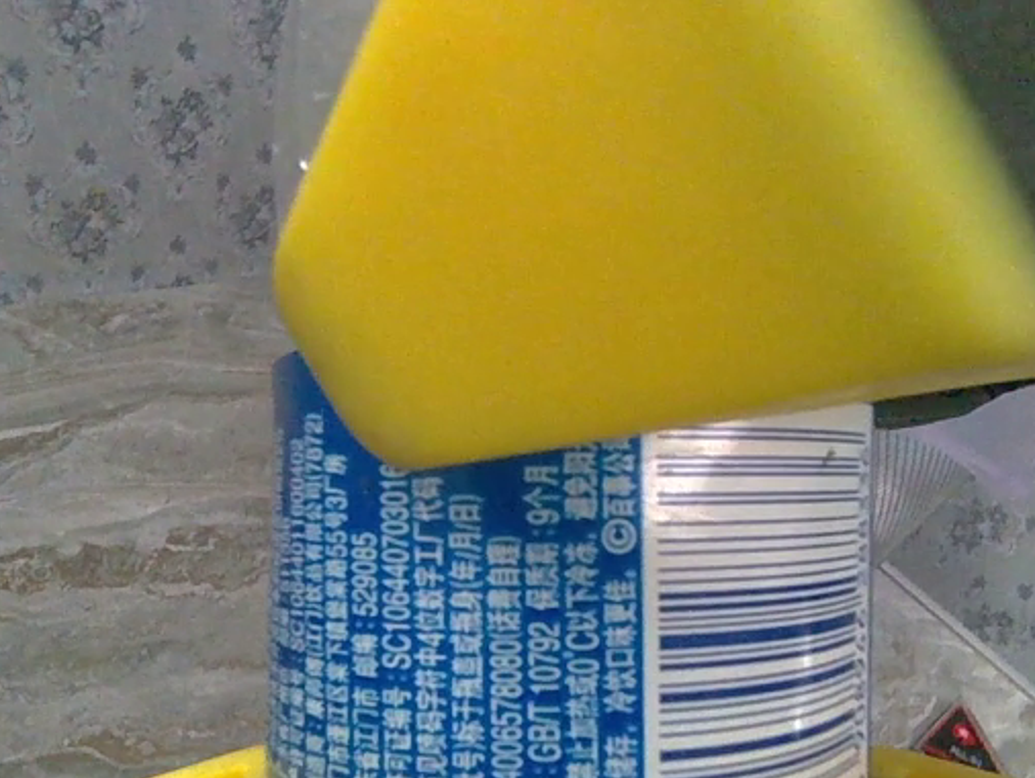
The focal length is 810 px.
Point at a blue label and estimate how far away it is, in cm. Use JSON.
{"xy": [557, 693], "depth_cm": 5.5}
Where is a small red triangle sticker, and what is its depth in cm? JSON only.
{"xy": [956, 738], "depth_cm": 47.6}
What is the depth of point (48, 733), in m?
0.31
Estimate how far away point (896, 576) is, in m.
0.62
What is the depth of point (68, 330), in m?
0.48
